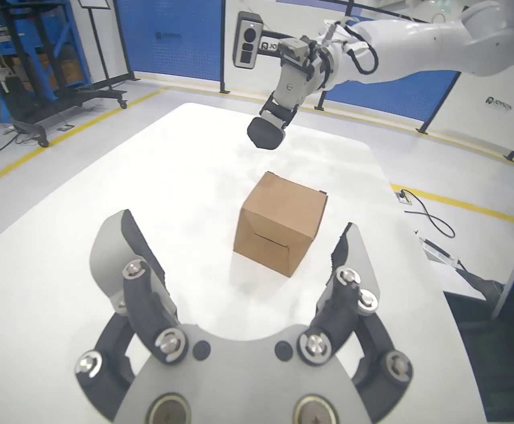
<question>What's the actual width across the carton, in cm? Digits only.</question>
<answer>7.9</answer>
